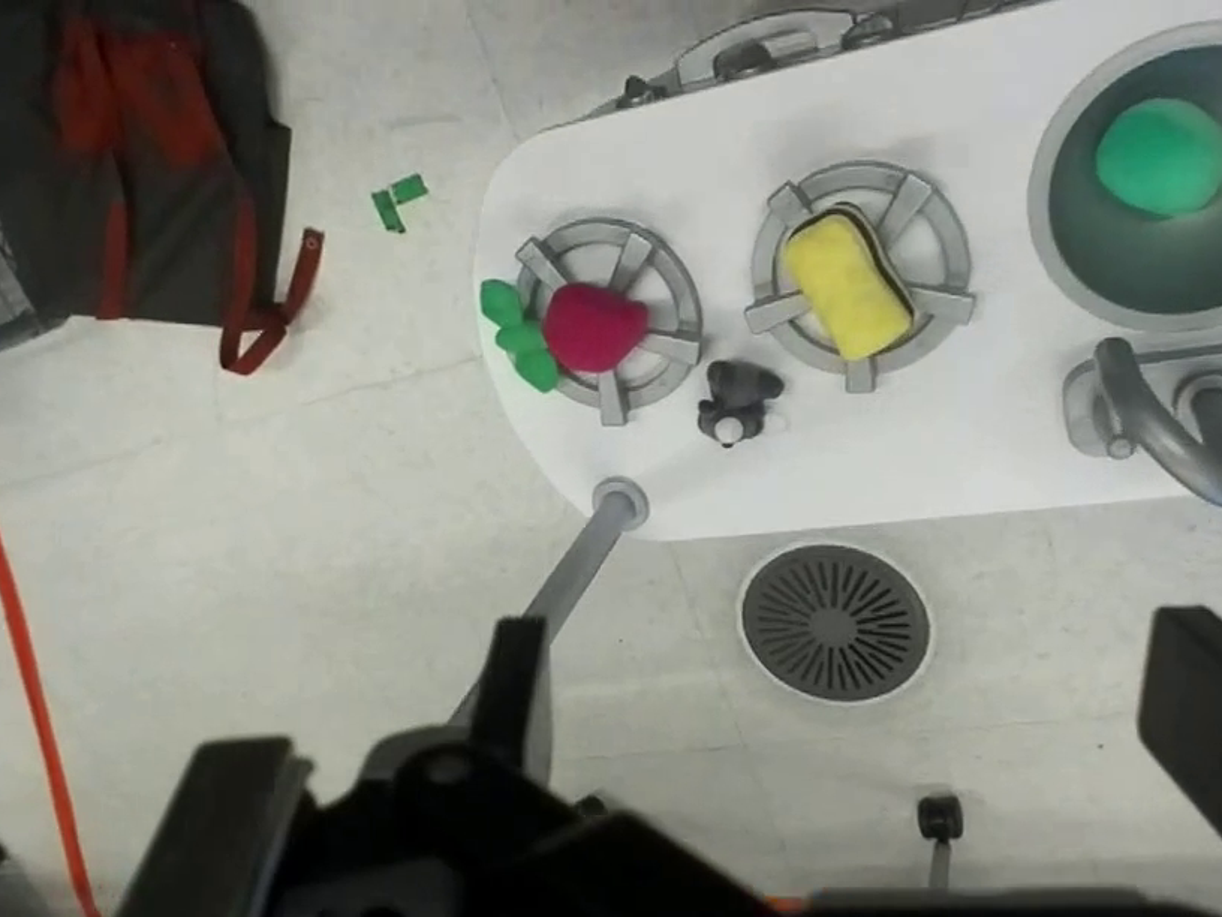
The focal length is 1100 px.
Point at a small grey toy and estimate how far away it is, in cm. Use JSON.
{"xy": [748, 387], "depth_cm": 73.7}
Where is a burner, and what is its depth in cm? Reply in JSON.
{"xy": [860, 182], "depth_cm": 65.9}
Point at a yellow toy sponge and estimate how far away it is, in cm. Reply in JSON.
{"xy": [840, 271], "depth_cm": 62.6}
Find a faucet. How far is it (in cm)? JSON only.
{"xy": [1213, 466], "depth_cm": 51.3}
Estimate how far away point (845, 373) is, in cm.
72.2
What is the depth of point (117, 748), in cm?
191.4
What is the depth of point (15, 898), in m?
2.264
